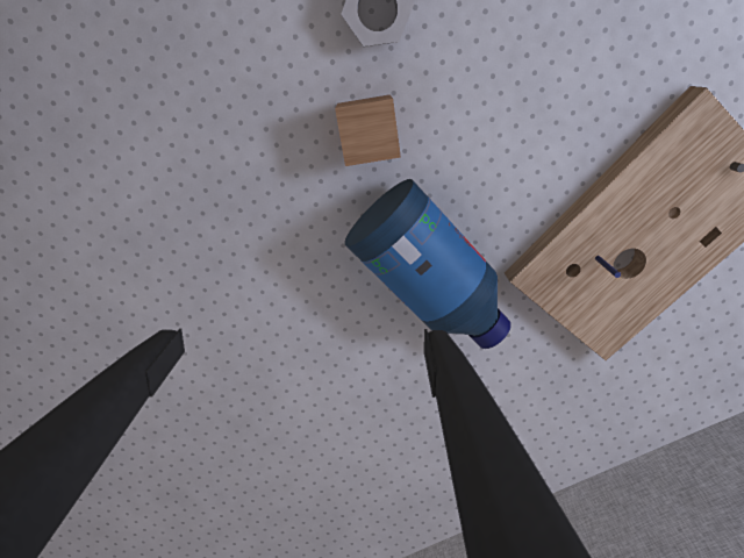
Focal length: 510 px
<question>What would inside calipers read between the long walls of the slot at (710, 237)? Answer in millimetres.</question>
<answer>~8 mm.</answer>
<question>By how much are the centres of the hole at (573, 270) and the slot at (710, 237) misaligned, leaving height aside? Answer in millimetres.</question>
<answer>~100 mm.</answer>
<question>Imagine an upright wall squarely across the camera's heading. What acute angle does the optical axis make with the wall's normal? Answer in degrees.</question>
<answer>~66°.</answer>
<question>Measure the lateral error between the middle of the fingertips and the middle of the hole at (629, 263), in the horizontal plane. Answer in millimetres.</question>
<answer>~225 mm.</answer>
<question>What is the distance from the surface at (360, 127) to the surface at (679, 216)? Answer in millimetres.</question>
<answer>~237 mm.</answer>
